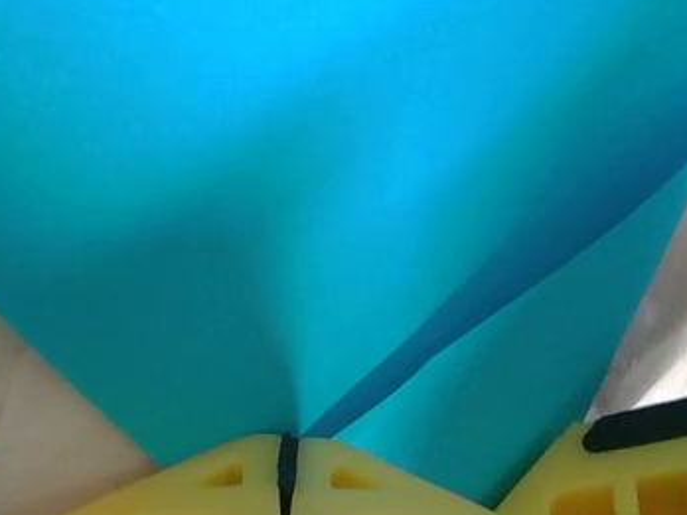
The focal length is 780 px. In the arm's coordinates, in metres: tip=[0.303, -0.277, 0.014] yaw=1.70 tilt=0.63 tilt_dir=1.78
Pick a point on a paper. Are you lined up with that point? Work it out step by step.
Paper: at (263, 46)
Where the gripper would land, going straight down: (278, 472)
Offset right in the picture ≈ -0.003 m
Offset up in the picture ≈ 0.053 m
Picture right, in the arm's axes = (cos(yaw), sin(yaw)) = (cos(1.70), sin(1.70)) = (-0.129, 0.992)
Picture up, in the arm's axes = (-sin(yaw), cos(yaw)) = (-0.992, -0.129)
Move = offset right × picture right + offset up × picture up = -0.003 × (-0.129, 0.992) + 0.053 × (-0.992, -0.129) = (-0.052, -0.010) m
New position = tip + move = (0.303, -0.277) + (-0.052, -0.010) = (0.251, -0.287) m
Distance to move = √((-0.052)² + (-0.010)²) = 0.053 m
Lined up (within 0.02 m)? 0.053 ≥ 0.02, so no
